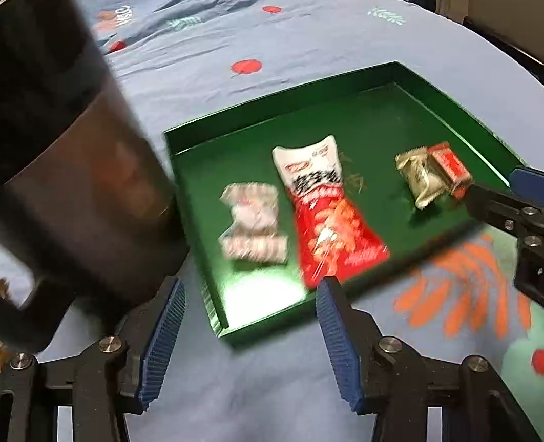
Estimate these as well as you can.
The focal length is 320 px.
**depth check: pixel (409,227) beyond pixel (245,12)? (yes/no)**
no

**Is pixel (287,21) or is pixel (468,82) the farther one from the camera?**
pixel (287,21)

**the depth at pixel (222,425)?**
0.165 m

